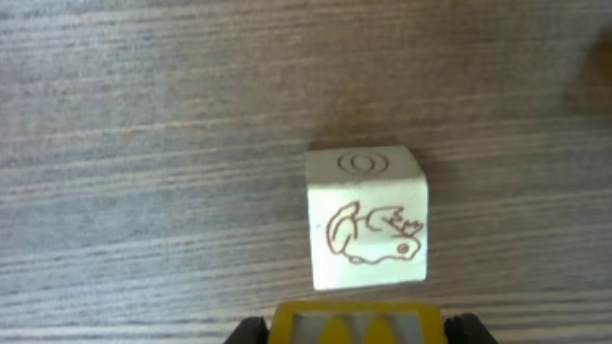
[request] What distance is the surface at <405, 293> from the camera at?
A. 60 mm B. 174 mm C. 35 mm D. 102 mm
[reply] B. 174 mm
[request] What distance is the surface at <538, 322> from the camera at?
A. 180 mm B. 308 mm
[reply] A. 180 mm
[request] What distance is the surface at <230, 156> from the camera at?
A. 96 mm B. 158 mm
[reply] B. 158 mm
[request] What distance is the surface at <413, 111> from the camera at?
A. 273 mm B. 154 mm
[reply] B. 154 mm
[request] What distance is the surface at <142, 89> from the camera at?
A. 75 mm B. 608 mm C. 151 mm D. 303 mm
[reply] C. 151 mm
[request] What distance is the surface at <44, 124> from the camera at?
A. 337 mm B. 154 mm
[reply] B. 154 mm
